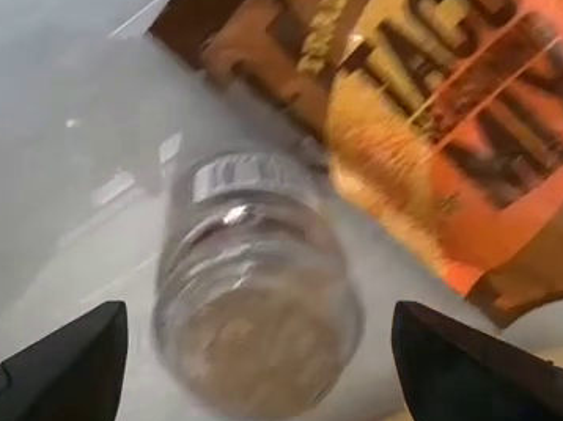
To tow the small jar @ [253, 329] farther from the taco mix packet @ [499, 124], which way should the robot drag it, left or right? left
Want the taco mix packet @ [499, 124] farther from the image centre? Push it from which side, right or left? left
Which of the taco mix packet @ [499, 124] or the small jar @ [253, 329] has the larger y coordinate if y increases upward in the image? the taco mix packet
